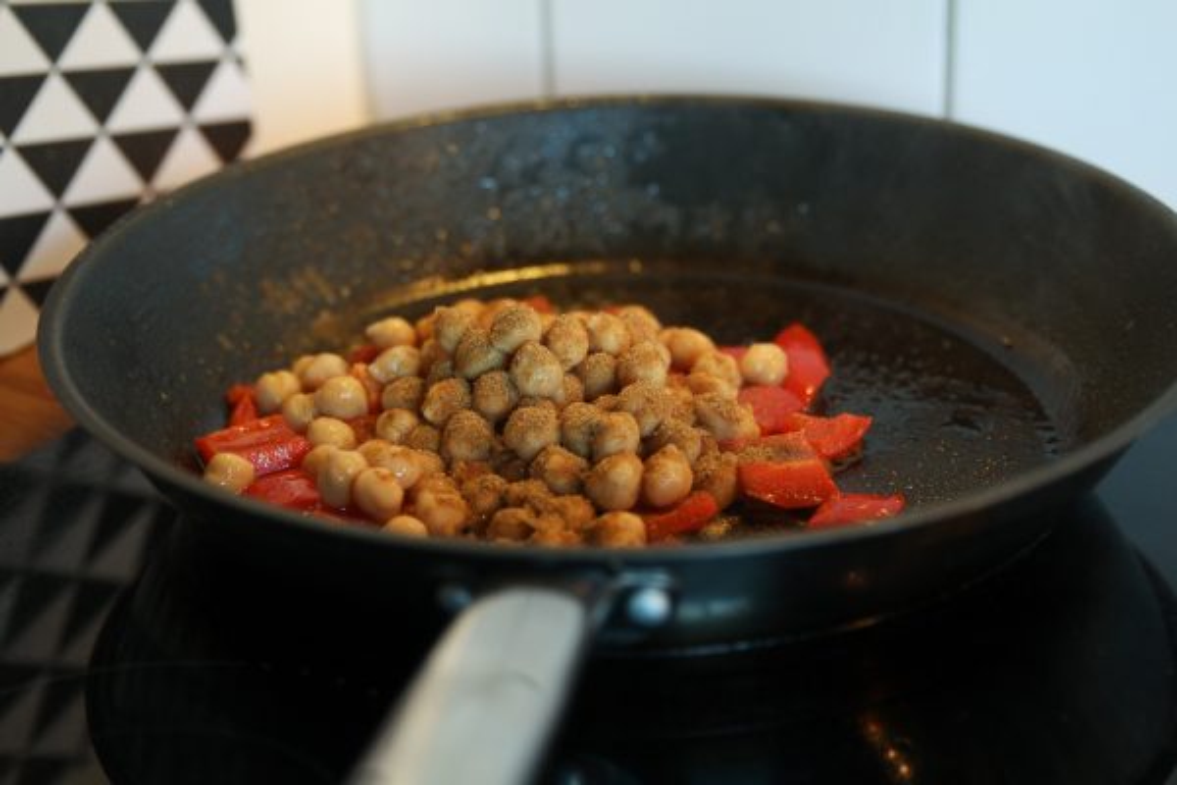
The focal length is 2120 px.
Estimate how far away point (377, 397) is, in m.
0.506
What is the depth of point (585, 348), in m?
0.484
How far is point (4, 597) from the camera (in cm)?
45.5
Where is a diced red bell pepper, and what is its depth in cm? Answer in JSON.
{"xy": [257, 444], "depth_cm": 49.0}
